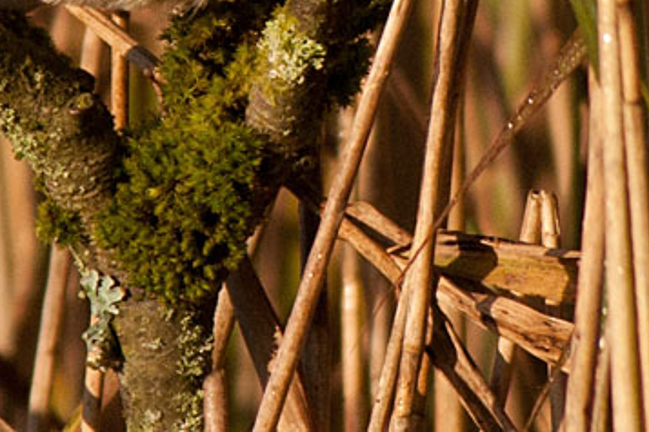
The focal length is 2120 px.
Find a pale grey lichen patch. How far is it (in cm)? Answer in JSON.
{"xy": [100, 313], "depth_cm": 39.2}
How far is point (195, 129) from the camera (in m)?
0.388
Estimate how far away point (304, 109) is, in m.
0.379
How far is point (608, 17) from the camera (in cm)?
30.6
